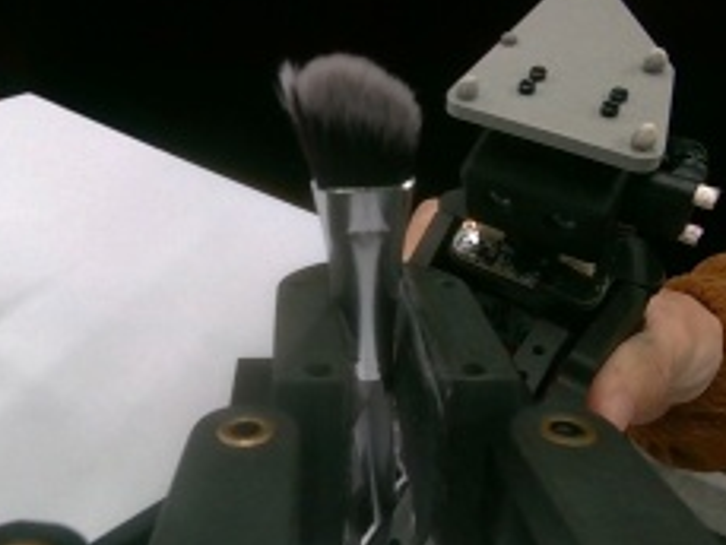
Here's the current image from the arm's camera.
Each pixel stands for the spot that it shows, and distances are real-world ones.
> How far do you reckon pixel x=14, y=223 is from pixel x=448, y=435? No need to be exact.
0.38 m or so.
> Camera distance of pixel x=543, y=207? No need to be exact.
Approximately 0.19 m.
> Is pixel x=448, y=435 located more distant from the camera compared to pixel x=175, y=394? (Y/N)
N
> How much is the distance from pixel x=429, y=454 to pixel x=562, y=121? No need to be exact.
Best guess: 0.12 m.
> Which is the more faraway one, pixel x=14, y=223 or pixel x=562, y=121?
Looks like pixel x=14, y=223.
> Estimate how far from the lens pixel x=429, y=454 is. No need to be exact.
Its depth is about 0.08 m.
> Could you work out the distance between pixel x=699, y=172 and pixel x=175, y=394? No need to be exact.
Estimated: 0.23 m.
